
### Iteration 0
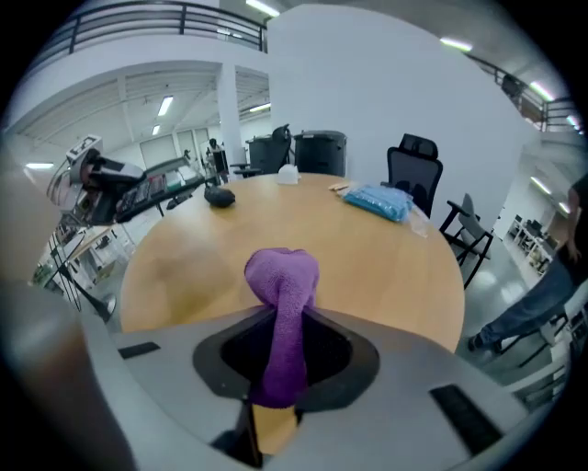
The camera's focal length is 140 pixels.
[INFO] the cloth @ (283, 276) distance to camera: 0.10 m
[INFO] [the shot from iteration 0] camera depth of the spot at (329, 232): 0.32 m
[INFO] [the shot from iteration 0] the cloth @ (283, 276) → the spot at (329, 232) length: 0.24 m

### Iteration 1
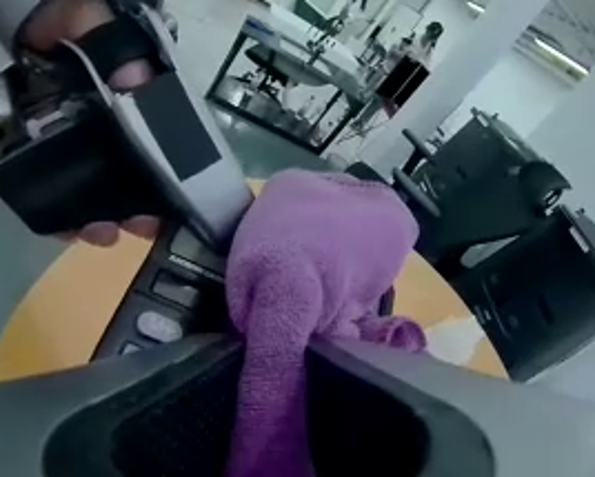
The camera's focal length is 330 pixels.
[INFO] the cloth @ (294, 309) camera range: 0.10 m
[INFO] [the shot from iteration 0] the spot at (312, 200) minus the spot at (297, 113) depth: -1.30 m
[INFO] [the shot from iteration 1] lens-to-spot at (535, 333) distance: 1.35 m
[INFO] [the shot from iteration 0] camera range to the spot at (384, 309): 0.16 m
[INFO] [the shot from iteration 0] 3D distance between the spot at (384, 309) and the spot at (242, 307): 0.20 m
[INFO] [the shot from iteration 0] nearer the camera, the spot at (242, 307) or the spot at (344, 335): the spot at (344, 335)
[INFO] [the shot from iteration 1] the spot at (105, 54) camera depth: 0.10 m
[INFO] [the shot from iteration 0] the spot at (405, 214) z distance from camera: 0.34 m
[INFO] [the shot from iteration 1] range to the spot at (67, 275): 0.35 m
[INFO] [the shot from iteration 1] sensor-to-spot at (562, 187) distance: 1.13 m
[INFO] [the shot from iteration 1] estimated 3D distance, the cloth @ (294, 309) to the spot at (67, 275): 0.37 m
